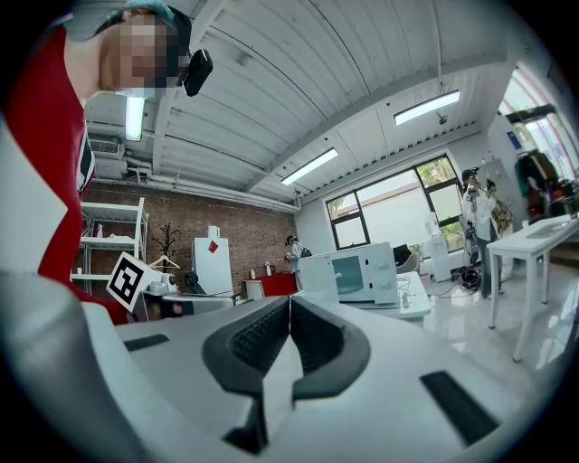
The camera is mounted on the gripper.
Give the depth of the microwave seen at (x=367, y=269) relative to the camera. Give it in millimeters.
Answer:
Its depth is about 517 millimeters.
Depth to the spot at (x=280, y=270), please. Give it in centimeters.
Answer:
It's roughly 356.4 centimeters from the lens.
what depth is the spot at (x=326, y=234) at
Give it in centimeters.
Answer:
The camera is 381.0 centimeters from the spot at (x=326, y=234).
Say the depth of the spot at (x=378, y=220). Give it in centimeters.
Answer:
I'd estimate 310.5 centimeters.
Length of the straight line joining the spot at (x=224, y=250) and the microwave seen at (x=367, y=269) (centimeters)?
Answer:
Estimated: 204.6 centimeters.
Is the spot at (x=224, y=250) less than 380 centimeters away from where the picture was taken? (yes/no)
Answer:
Yes
